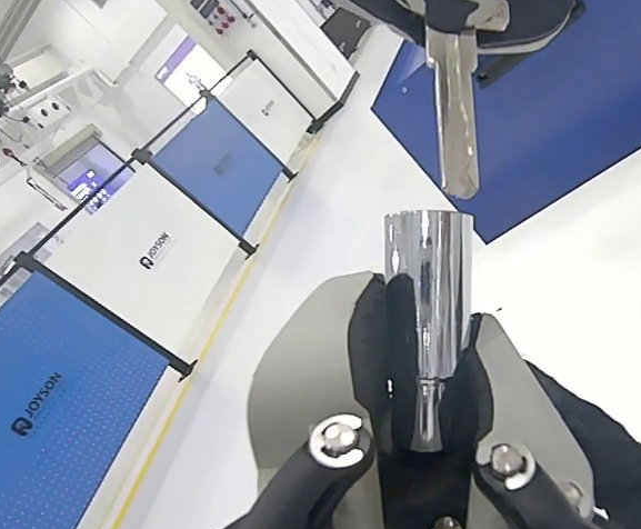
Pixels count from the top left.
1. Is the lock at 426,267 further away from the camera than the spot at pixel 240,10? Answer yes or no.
no
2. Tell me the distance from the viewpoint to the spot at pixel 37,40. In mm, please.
Looks like 6424 millimetres.
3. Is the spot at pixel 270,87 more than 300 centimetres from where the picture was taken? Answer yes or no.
yes
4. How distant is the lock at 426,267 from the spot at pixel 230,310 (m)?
That's roughly 3.983 metres.
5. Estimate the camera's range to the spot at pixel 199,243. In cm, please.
Close to 441.7 centimetres.
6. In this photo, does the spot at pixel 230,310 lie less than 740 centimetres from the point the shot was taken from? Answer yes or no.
yes
